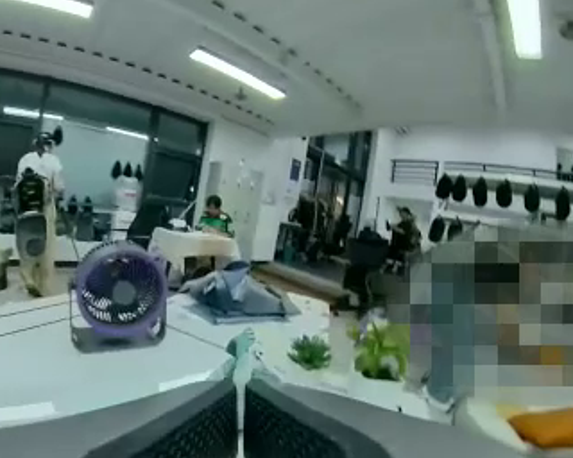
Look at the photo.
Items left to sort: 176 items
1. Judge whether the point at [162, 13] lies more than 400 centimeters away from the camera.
No
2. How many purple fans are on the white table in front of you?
Just one
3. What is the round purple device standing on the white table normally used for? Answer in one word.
Cooling
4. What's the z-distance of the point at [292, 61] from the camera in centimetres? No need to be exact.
281 centimeters
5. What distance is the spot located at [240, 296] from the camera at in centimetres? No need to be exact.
102 centimeters
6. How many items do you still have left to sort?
There are 176 items left to sort.
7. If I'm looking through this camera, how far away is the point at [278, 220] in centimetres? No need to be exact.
504 centimeters
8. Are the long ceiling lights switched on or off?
Switched on
